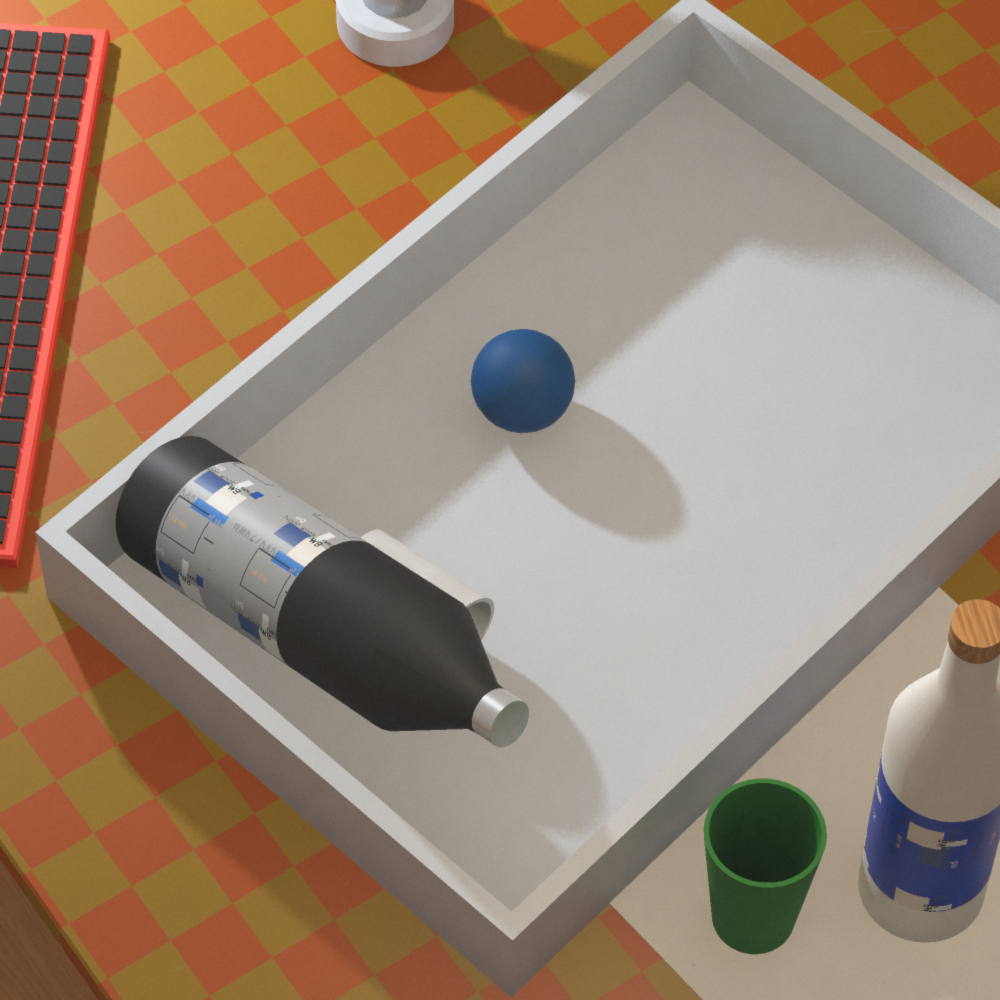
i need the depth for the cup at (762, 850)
2.20 metres
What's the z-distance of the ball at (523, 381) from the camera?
2.35 metres
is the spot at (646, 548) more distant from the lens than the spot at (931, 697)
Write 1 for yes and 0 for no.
1
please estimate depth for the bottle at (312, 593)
2.19 metres
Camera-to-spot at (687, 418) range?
2.41 metres
